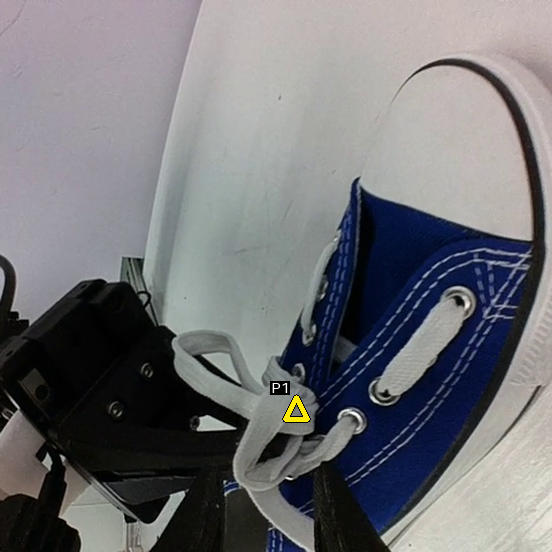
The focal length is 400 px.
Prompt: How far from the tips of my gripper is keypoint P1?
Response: About 2.5 centimetres

